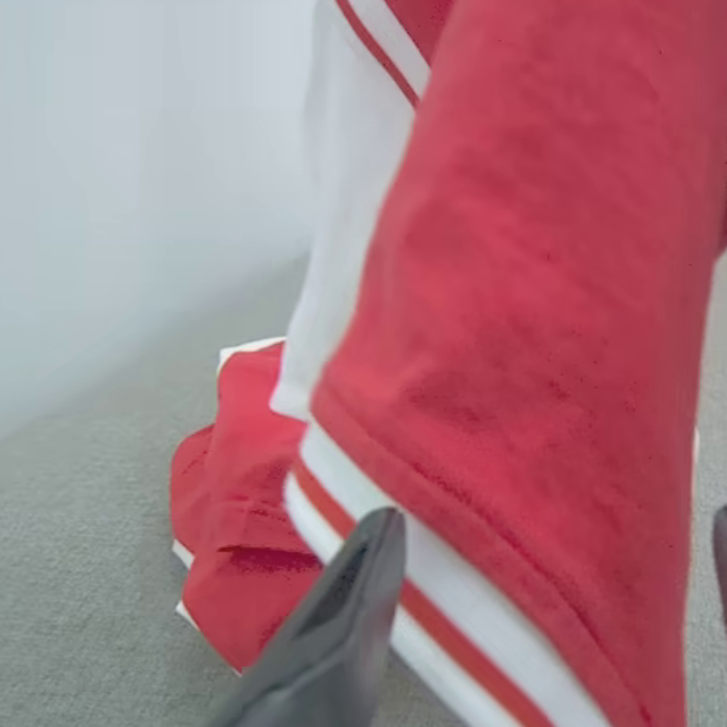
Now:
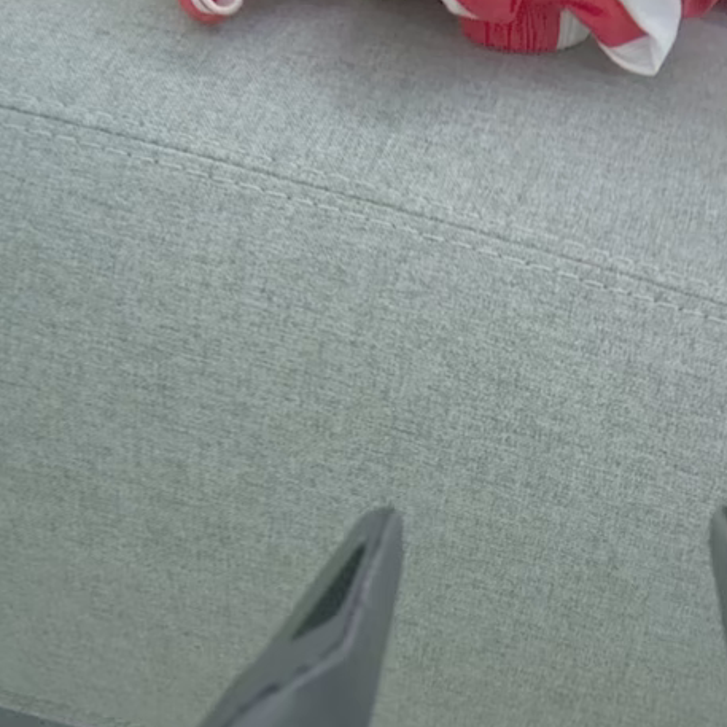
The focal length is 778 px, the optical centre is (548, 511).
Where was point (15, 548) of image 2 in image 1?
out of view
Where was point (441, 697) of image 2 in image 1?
out of view
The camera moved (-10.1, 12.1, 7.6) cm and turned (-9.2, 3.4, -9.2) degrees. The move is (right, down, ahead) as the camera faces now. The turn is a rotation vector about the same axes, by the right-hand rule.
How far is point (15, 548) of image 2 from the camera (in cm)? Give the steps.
In image 1: out of view, so can't triangulate
Estimated depth ≈ 20.0 cm
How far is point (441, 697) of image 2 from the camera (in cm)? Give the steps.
In image 1: out of view, so can't triangulate
Estimated depth ≈ 21.0 cm
